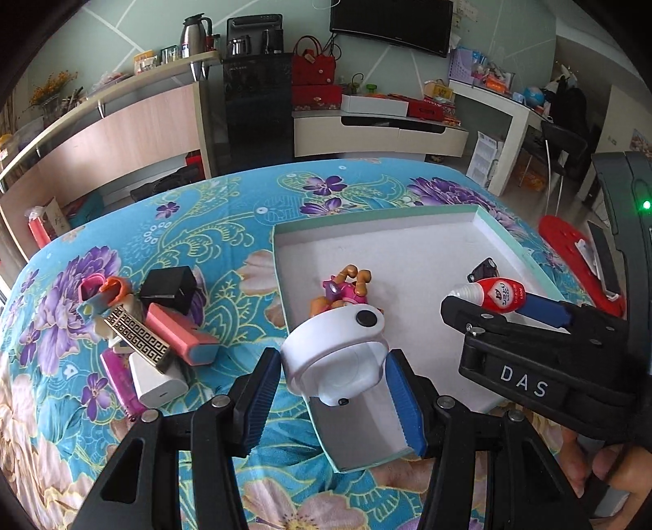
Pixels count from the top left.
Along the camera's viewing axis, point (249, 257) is 259 mm out.
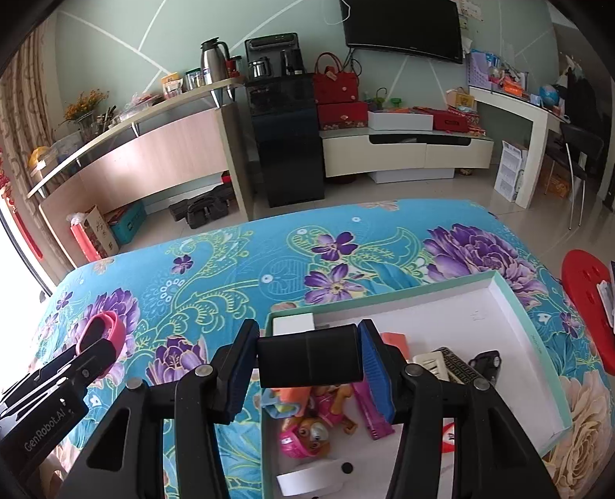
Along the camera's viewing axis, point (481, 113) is 1319 mm out.
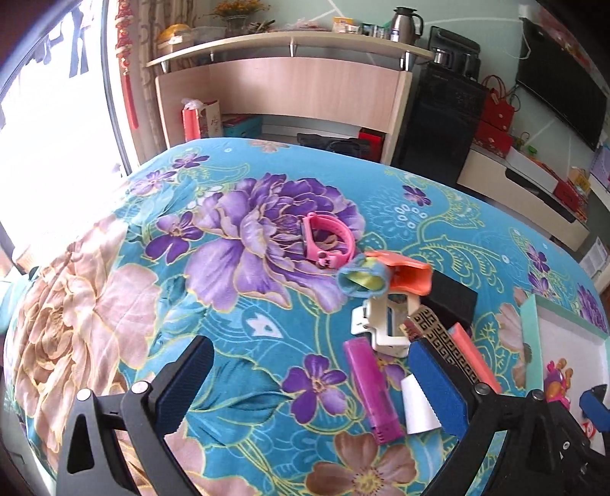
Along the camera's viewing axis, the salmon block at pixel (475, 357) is 126 mm out.
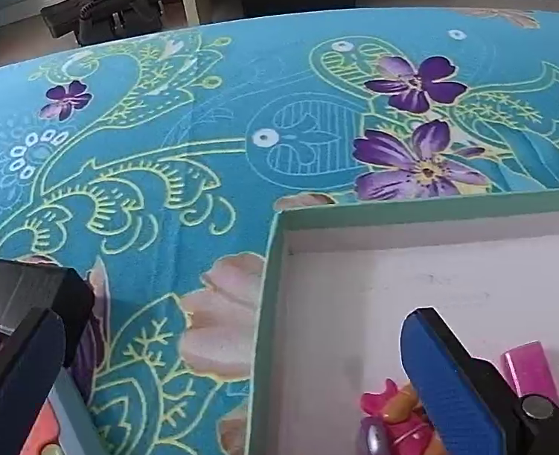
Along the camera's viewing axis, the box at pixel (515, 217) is 193 mm out.
